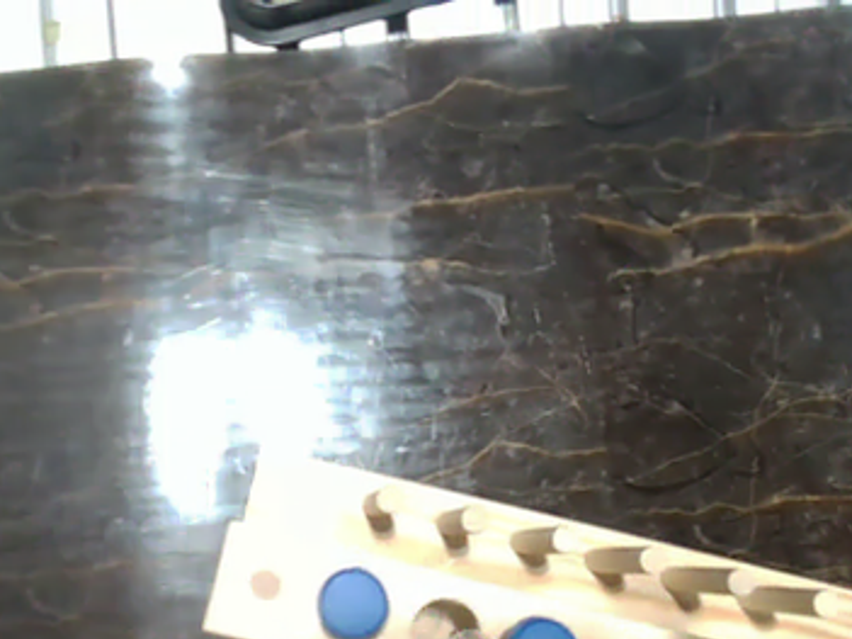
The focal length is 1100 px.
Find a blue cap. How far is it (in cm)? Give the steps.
Pixel: (353, 598)
Endpoints: (319, 606), (387, 606)
Apparent size = 387 - 319 = 68 px
Actual size: about 1.9 cm
Depth = focal length * actual size / apparent size = 1100 * 1.9 / 68 = 30.7 cm
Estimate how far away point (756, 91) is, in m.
0.448
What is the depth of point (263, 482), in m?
0.417
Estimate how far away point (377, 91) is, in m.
0.441
